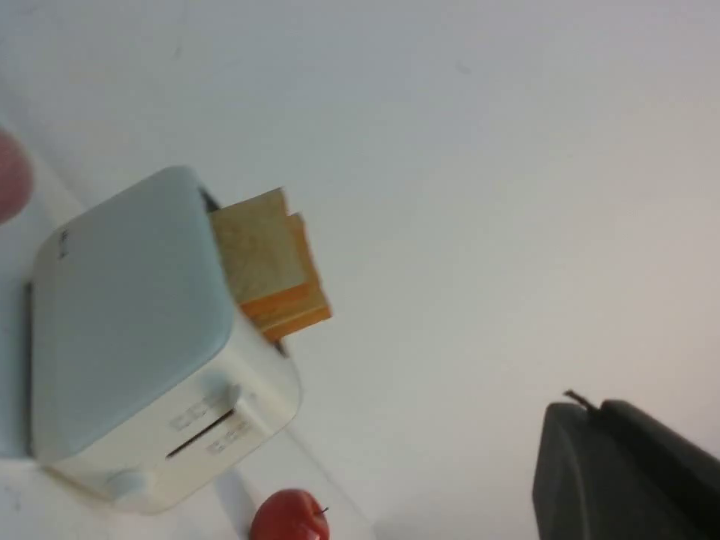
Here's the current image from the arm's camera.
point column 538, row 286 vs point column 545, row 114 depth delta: 140 millimeters
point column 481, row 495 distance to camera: 1198 millimeters
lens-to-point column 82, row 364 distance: 452 millimeters
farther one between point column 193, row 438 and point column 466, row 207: point column 466, row 207
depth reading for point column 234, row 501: 703 millimeters
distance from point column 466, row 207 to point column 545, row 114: 144 millimeters
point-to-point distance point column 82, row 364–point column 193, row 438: 92 millimeters
